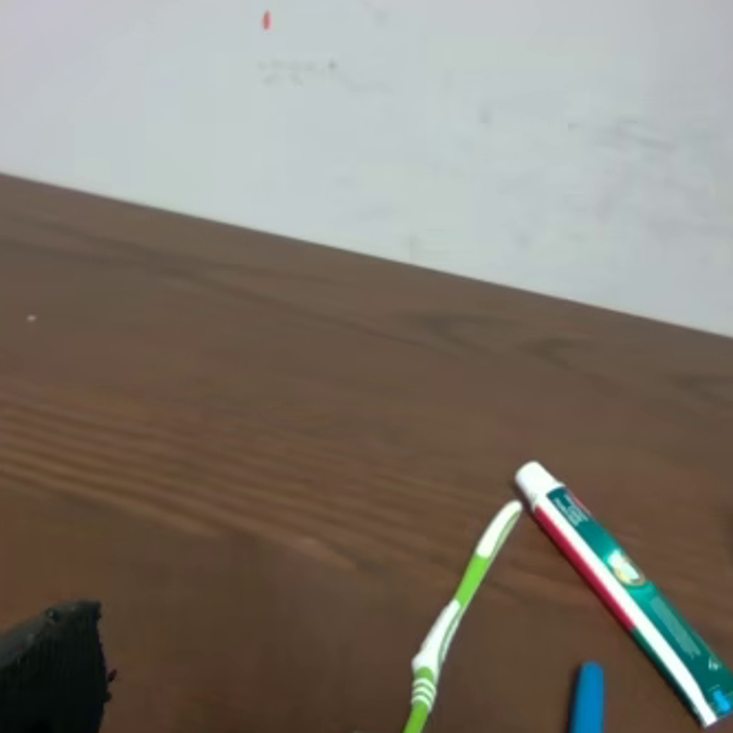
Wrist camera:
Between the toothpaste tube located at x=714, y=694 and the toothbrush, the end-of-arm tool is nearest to the toothbrush.
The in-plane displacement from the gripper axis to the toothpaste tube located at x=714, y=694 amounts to 0.115 m right and 0.170 m down.
